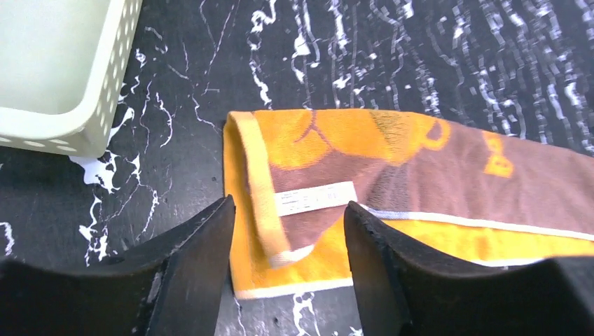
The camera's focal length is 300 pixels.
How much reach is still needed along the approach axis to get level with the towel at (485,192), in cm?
10.1 centimetres
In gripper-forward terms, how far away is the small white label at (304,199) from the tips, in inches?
1.9 inches
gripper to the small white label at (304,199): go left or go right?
right
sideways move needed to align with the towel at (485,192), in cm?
right 20.1 centimetres
